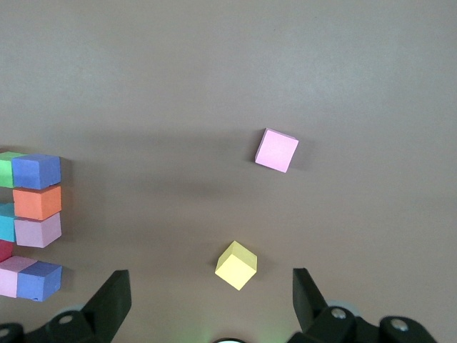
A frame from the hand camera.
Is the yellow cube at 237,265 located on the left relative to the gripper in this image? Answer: Nope
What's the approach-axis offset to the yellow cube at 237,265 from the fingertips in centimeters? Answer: 37.4
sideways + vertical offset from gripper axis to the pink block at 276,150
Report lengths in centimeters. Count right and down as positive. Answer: (9.6, -6.1)
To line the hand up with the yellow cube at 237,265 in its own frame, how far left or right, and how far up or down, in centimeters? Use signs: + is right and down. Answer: (2.9, 17.1)
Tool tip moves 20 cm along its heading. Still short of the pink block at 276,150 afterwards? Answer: Yep
